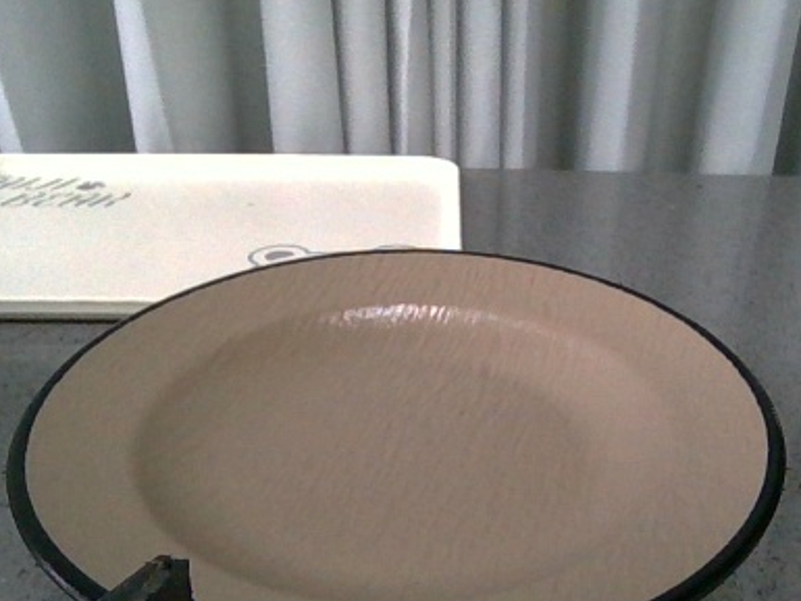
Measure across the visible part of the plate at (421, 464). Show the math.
Physical size ≈ 20.5 cm
Edge pixels: (9, 465), (783, 465)
Size in the image = 783 - 9 = 774 px
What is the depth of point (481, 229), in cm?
53.1
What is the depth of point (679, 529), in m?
0.21
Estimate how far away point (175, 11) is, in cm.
60.4
